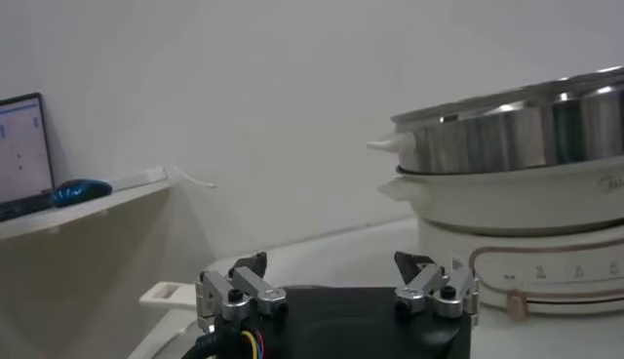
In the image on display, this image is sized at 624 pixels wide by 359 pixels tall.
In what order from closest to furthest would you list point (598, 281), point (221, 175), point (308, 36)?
1. point (598, 281)
2. point (308, 36)
3. point (221, 175)

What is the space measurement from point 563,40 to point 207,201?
84.4cm

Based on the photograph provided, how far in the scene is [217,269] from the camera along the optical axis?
73.8cm

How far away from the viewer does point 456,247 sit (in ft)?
1.154

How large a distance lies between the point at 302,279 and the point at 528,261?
0.360 metres

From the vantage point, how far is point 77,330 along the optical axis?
0.855 m

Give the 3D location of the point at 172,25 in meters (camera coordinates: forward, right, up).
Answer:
(0.681, -0.299, 0.339)

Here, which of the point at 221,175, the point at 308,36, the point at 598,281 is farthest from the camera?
the point at 221,175

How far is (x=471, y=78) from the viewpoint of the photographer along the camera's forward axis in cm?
67.9

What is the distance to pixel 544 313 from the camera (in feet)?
1.049

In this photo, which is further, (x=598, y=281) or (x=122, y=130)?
(x=122, y=130)

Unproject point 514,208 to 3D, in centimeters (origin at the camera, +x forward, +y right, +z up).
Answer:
(30.1, 19.0, -2.2)

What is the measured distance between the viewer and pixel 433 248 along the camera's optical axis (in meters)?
0.387

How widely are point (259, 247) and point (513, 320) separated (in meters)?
0.574

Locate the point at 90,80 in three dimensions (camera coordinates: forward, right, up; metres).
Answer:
(0.716, -0.499, 0.234)

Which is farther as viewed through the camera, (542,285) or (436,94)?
(436,94)

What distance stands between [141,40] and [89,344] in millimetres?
799

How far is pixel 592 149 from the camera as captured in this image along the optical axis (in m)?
0.267

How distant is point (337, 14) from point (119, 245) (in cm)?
74.3

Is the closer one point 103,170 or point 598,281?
point 598,281

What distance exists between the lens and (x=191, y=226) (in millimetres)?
780

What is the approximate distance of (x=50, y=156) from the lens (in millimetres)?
759

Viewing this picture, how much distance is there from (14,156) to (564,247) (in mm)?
1045
